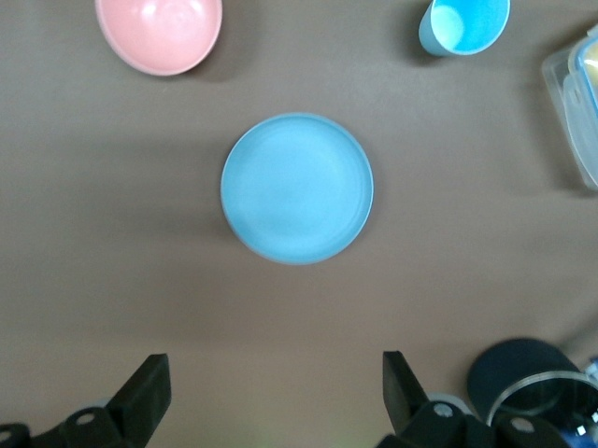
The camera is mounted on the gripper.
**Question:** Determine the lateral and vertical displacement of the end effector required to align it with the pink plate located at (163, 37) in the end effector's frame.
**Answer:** Left: 155 mm; up: 256 mm

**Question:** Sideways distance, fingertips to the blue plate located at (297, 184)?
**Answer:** Right: 9 mm

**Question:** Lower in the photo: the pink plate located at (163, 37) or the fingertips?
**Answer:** The fingertips

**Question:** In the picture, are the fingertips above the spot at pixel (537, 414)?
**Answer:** Yes

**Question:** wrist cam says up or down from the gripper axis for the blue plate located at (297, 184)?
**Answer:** Up

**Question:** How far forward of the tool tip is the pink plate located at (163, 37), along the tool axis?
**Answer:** 307 mm

